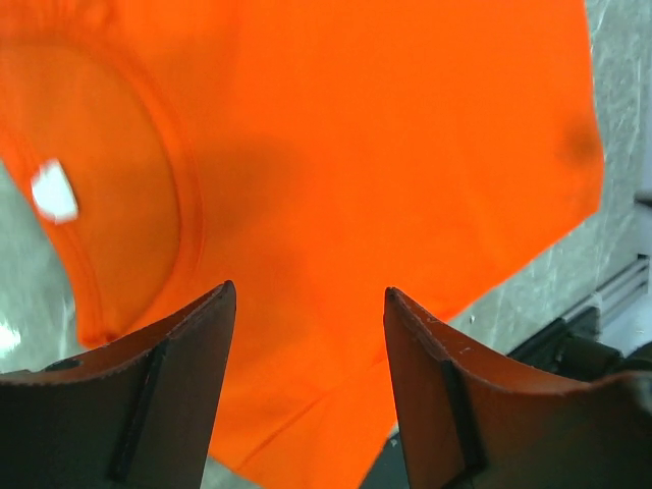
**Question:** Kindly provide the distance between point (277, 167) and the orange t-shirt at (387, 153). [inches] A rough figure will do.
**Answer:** 4 inches

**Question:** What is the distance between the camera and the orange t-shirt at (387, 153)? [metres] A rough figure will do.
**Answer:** 0.32 metres

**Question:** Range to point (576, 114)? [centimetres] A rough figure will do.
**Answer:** 47 centimetres

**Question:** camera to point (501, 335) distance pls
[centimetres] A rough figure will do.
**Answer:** 46 centimetres

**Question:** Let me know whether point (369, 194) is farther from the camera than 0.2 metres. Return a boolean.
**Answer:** true

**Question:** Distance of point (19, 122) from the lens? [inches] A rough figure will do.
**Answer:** 8 inches

